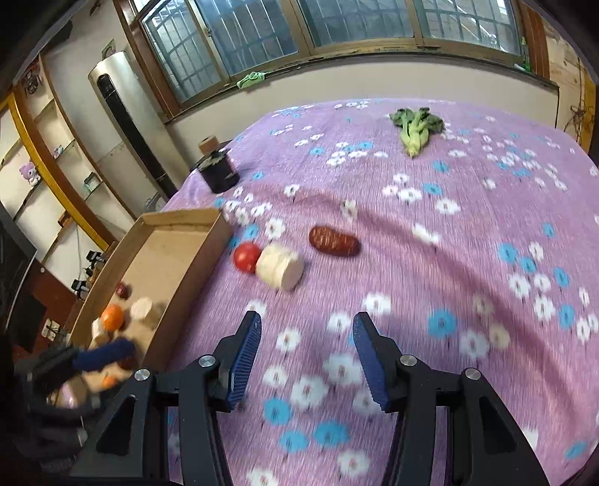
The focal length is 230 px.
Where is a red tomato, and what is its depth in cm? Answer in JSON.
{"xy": [246, 255], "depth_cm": 21.0}
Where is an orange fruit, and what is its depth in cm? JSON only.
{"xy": [113, 316], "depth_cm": 20.3}
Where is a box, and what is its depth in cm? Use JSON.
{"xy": [169, 254], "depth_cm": 28.3}
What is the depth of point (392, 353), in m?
0.081
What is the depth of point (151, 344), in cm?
15.9
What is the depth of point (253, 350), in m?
0.099
